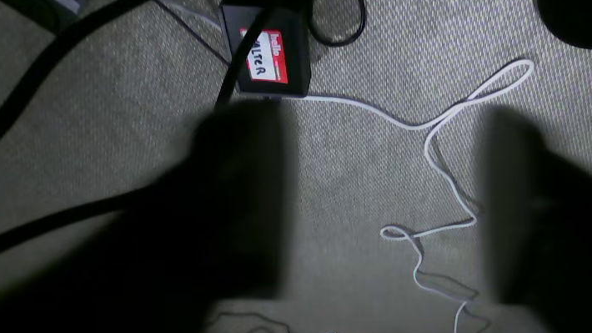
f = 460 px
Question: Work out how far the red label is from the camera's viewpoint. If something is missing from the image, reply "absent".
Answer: Roughly 0.590 m

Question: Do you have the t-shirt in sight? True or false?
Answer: False

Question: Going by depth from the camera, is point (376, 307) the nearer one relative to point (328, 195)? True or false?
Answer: False

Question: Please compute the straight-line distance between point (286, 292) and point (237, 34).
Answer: Roughly 0.812 m

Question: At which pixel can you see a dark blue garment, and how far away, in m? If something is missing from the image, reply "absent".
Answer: absent

